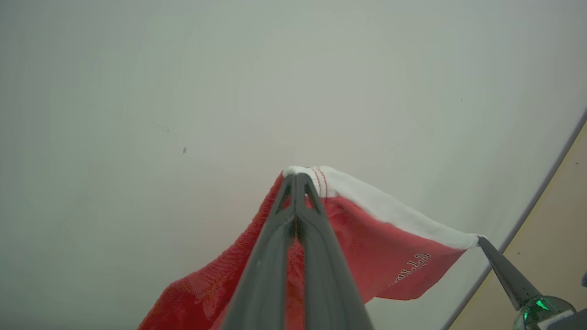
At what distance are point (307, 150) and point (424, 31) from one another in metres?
0.333

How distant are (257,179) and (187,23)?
0.237 meters

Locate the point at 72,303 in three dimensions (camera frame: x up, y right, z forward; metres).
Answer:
(-0.192, -0.327, 0.308)

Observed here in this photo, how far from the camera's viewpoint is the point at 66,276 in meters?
0.294

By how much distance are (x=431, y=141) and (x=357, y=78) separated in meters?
0.277

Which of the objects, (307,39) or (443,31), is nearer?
(307,39)

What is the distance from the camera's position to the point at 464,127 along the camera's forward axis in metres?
0.559

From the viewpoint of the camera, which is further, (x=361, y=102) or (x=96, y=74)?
(x=361, y=102)

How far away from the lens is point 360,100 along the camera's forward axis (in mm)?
416

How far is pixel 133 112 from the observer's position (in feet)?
0.905

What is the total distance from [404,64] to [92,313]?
691 millimetres

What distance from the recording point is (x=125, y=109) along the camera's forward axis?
27.1 cm

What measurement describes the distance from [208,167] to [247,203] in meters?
0.093

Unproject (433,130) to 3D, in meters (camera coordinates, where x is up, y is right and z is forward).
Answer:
(0.106, 0.333, 0.522)

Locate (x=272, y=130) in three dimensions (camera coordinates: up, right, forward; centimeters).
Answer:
(7.2, -3.4, 36.4)

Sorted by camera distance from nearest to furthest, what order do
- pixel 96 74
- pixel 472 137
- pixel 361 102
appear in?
pixel 96 74
pixel 361 102
pixel 472 137

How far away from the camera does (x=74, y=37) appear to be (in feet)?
0.750

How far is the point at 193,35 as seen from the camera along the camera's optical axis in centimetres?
27.7

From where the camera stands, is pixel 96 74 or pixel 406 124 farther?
pixel 406 124

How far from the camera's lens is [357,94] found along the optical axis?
0.408 meters

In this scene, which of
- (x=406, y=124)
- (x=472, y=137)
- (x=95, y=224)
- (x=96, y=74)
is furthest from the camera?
(x=472, y=137)

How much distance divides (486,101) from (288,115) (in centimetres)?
55.3

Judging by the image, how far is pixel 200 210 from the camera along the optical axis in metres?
0.353
